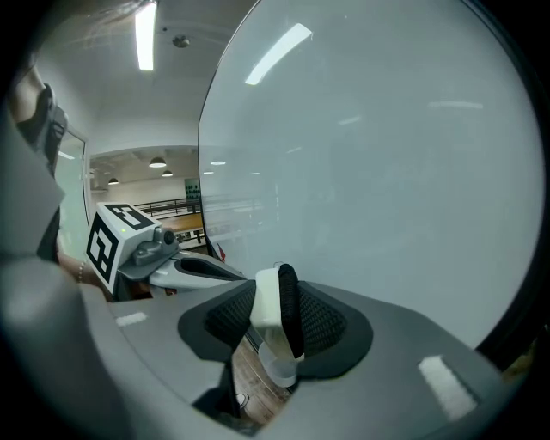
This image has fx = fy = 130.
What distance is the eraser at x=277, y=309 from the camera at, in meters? I'd say 0.09 m.
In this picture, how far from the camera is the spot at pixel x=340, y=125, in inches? Its depth is about 3 in.
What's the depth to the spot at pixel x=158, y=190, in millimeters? The camera is 3607 mm from the spot at pixel x=158, y=190.
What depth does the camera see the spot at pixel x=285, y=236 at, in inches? Estimated at 7 in.
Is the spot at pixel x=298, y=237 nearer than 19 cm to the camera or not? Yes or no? yes
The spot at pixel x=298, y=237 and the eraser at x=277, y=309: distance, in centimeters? ~8 cm
